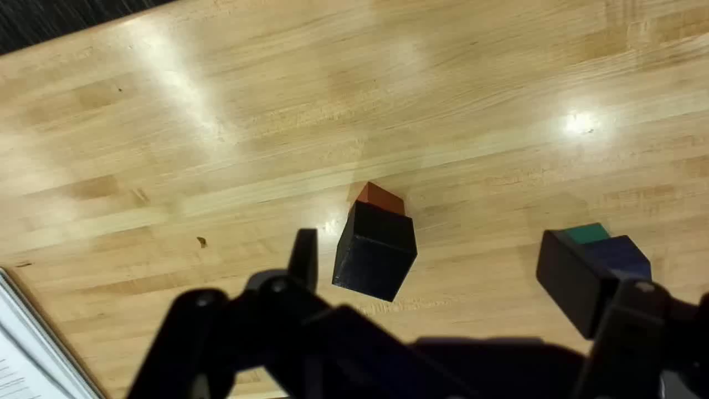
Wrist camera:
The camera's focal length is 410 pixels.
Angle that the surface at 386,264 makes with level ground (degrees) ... 1 degree
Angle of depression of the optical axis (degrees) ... 62 degrees
